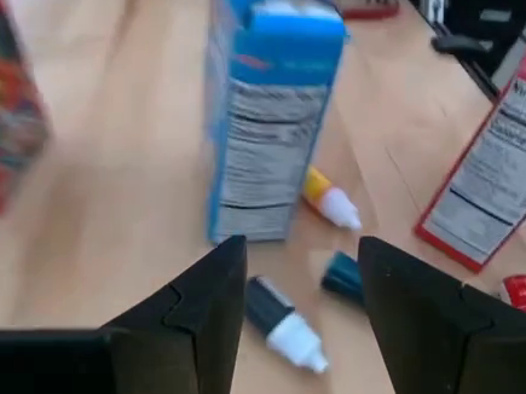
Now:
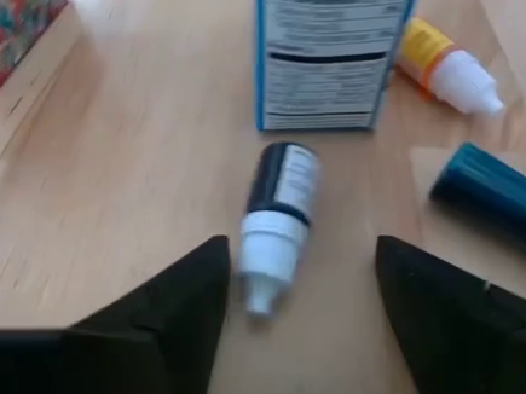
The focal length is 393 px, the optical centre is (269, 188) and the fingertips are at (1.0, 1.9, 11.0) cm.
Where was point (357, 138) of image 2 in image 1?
[275, 246]
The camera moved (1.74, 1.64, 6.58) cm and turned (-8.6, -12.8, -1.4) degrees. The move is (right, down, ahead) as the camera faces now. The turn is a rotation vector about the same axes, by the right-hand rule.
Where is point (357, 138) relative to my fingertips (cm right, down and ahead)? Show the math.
In image 1: (275, 246)
Lens distortion: small
With the camera's turn undone = (275, 246) rotated by (8.6, 12.8, 1.4) degrees = (363, 188)
Shift in y = 188 - 138 = 50 px
Pixels from centre = 188 - 188 = 0 px
Depth = (focal length × move down - pixels from centre × move ahead) / shift = (393 × 1.64 - 0 × 6.58) / 50 = (644.52 - 0) / 50 = 644.52 / 50 = 12.9 cm
Right of the camera = (x - centre x) × depth / focal length = (357 - 269) × 12.9 / 393 = 2.9 cm
Down from the camera = (y - centre y) × depth / focal length = (138 - 188) × 12.9 / 393 = -1.6 cm
Offset = (right, down, depth) - fingertips = (2.9, -1.6, 12.9) - (1.0, 1.9, 11.0) = (1.9, -3.5, 1.9) cm
If I closed now, would that point be between the fingertips? no
